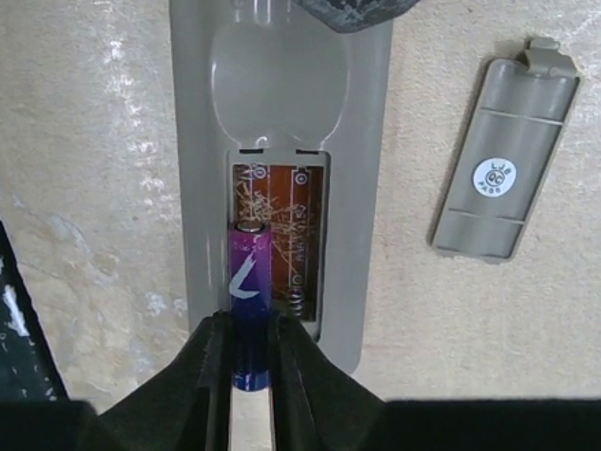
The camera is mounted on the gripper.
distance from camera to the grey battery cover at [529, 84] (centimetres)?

About 14.7 cm.

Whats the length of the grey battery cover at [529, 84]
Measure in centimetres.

I'd put the grey battery cover at [529, 84] at 6.1 cm.

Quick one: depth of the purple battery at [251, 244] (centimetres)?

Close to 14.0 cm.

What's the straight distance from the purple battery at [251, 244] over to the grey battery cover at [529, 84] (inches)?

Close to 3.1 in.

